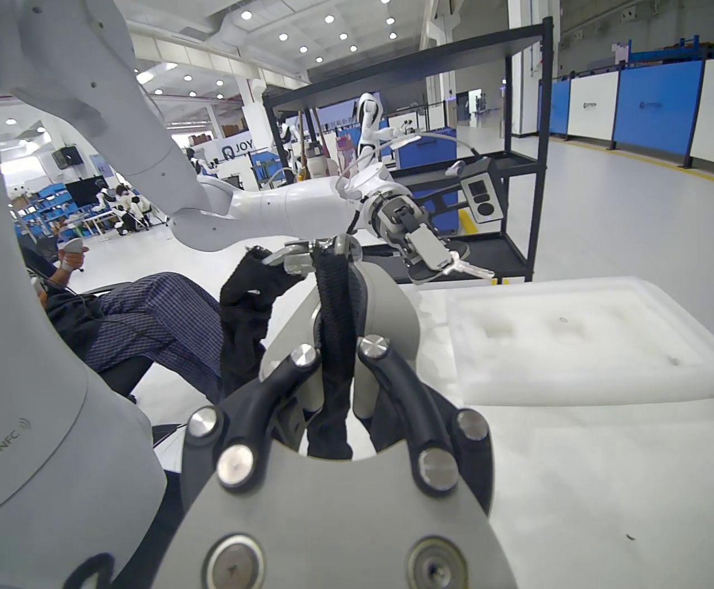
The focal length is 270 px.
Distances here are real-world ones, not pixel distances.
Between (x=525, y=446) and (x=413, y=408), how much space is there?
12.43 inches

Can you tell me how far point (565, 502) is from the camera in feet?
0.75

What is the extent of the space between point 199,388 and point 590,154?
16.369 feet

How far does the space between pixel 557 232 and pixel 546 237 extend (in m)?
0.12

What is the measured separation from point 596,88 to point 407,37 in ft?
13.23

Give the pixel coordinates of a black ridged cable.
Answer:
(334, 313)

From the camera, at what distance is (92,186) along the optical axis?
14.208 ft

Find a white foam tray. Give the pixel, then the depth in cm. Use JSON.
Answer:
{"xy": [574, 346], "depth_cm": 32.8}

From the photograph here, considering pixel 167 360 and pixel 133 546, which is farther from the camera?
pixel 167 360

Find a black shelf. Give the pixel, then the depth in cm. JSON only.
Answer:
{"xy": [524, 167], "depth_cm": 73.8}

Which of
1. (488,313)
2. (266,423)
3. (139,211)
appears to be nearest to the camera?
(266,423)

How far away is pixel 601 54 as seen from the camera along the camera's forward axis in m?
3.65

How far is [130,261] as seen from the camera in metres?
3.31

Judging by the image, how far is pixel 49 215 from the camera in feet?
13.79

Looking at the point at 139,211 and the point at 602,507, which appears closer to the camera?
the point at 602,507

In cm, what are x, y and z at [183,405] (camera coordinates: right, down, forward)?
(-75.7, 56.2, 123.2)

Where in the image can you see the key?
[471, 270]

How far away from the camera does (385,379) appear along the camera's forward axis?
74 mm

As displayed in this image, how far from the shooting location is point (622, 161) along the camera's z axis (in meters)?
2.85

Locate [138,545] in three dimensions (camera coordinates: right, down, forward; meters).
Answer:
(-0.240, 0.304, 0.283)

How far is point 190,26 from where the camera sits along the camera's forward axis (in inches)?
167.23
